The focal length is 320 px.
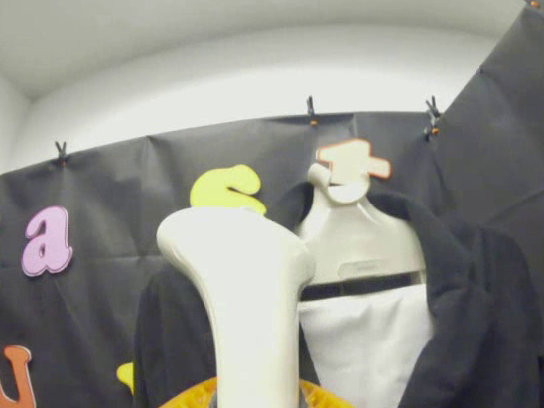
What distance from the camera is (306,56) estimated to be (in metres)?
1.268

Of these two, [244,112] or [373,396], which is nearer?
[373,396]

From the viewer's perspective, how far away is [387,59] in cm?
123.8

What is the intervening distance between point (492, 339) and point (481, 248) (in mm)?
99

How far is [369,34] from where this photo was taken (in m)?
1.341

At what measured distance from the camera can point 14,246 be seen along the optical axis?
0.713 metres

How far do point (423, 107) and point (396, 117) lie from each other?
22.3cm

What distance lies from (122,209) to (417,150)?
0.865 meters

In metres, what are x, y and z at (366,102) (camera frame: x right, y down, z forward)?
(0.336, -0.427, 1.064)

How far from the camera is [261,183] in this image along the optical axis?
81.2 centimetres

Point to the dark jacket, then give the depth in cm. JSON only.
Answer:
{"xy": [475, 335], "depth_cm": 19.1}

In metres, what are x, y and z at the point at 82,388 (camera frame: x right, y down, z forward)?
(-0.479, 0.505, 0.559)

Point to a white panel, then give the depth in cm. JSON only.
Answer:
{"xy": [367, 349], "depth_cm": 21.1}

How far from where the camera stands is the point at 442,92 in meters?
1.127

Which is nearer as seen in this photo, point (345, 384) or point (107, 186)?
point (345, 384)

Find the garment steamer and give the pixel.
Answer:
(248, 364)

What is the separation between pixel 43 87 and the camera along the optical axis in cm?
141.9

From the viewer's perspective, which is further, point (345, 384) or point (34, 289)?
point (34, 289)

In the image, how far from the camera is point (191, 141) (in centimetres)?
86.7

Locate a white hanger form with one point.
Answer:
(357, 240)

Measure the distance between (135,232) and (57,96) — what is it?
135.3 centimetres
